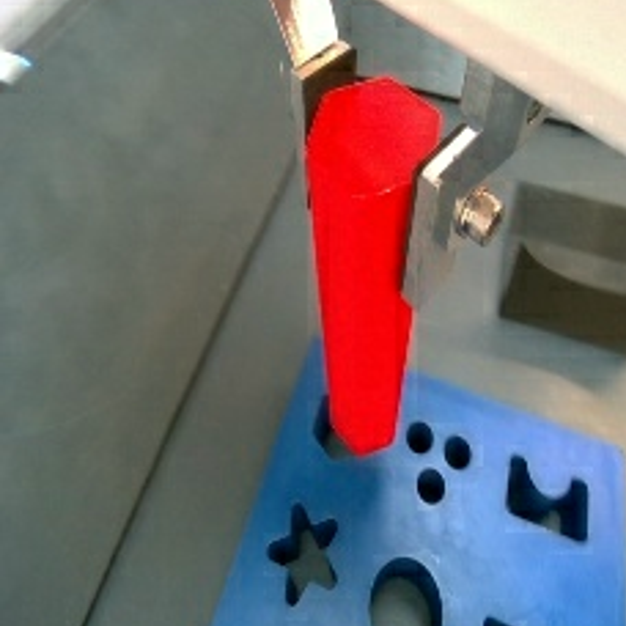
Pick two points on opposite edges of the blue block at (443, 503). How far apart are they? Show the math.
True size ≈ 24.0 cm
Edge pixels: (256, 503), (624, 503)
Size in the image = 624 − 256 = 368 px
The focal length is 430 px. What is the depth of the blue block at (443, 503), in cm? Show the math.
Depth = focal length × true size / size in the image = 430 × 24.0 / 368 = 28.0 cm
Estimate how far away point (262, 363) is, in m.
0.391
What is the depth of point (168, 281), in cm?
37.3
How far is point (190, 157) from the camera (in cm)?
40.0
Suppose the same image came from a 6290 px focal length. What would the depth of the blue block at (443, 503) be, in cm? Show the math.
Depth = focal length × true size / size in the image = 6290 × 24.0 / 368 = 410.2 cm
